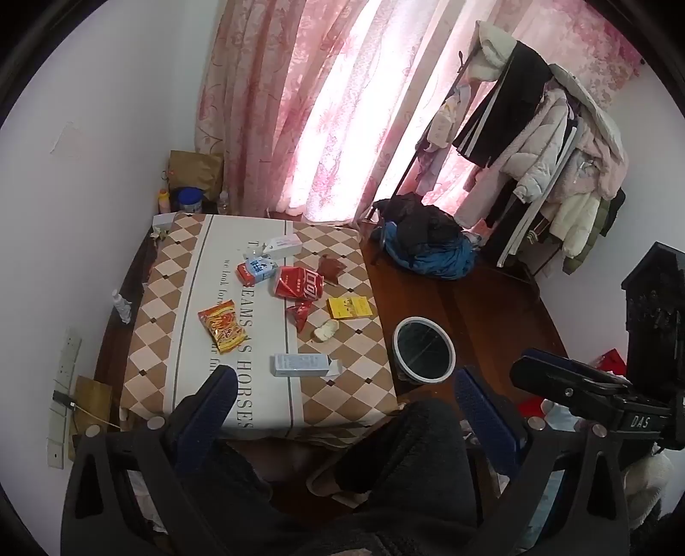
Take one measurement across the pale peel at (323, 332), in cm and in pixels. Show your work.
Physical span ≈ 6.4 cm
Edges: (314, 339), (338, 322)
Span in pixels = √((338 - 314)² + (339 - 322)²) = 29 px
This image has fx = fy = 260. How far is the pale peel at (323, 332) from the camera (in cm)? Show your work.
Depth = focal length × physical span / span in pixels = 260 × 6.4 / 29 = 57.4 cm
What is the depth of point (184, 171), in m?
1.027
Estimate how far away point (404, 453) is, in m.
0.419
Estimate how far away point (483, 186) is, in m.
1.072
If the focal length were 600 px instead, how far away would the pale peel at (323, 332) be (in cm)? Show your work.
Depth = focal length × physical span / span in pixels = 600 × 6.4 / 29 = 132.4 cm
